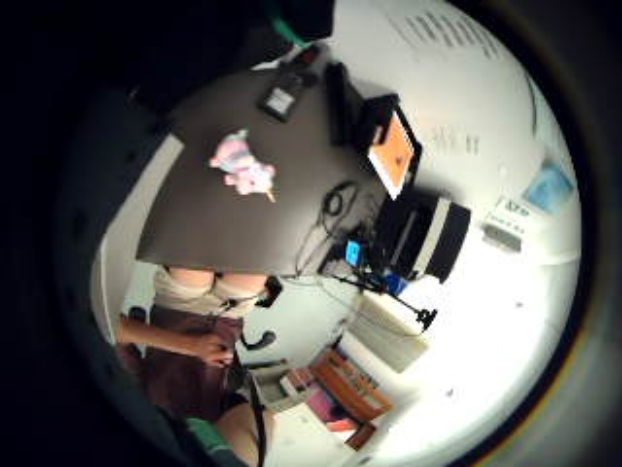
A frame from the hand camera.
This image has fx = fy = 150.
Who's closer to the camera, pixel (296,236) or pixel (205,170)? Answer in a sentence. That's pixel (205,170).
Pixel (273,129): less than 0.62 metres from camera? Yep.
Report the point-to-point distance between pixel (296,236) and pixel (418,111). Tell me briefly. Best guess: 0.639 metres.
